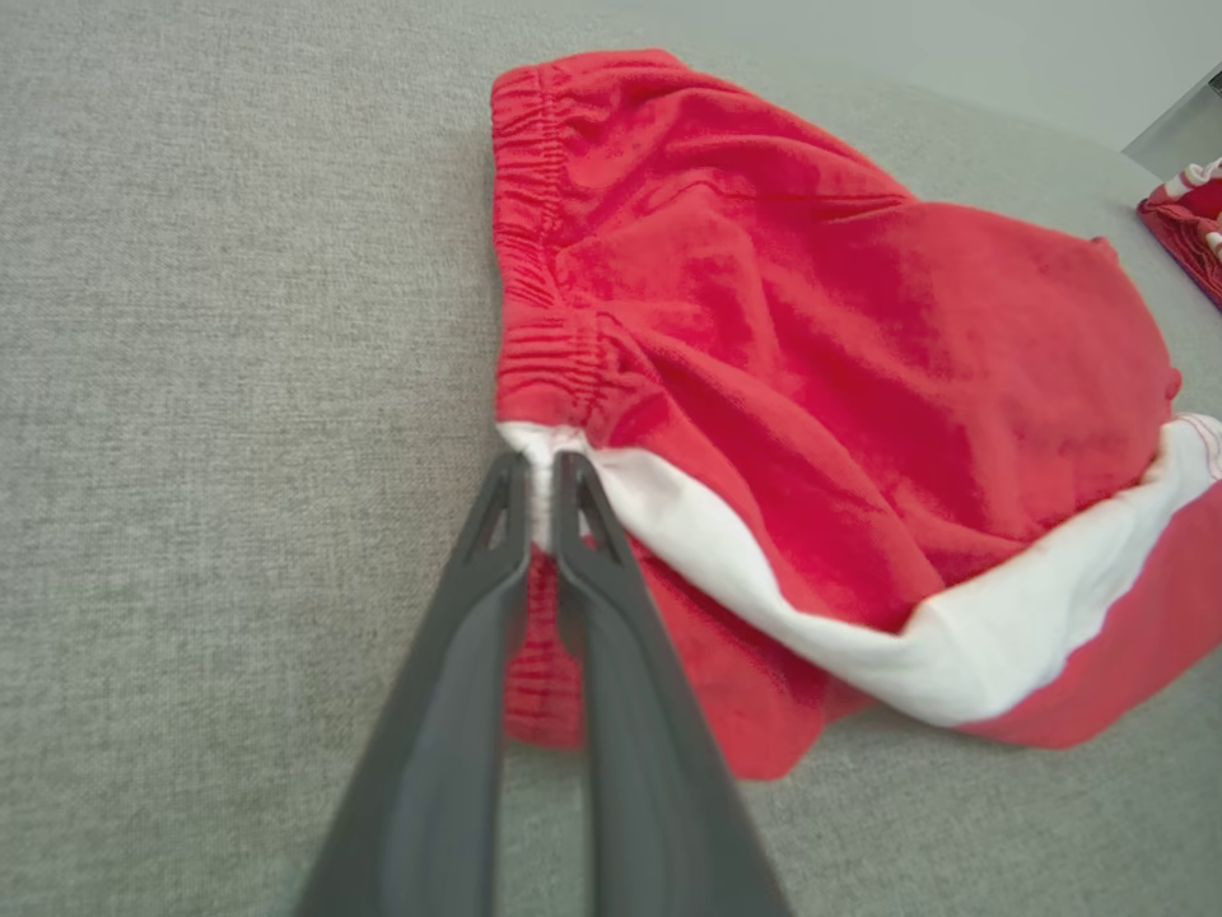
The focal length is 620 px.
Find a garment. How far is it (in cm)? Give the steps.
Location: (847, 367)
Edge pixels: (575, 57), (1090, 736)
Span in pixels = sqrt((1090 - 575)^2 + (736 - 57)^2) = 852 px
Physical span ≈ 23.2 cm
Depth = focal length * physical span / span in pixels = 620 * 23.2 / 852 = 16.9 cm
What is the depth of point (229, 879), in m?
0.096
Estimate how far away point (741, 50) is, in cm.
31.3
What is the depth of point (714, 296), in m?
0.161
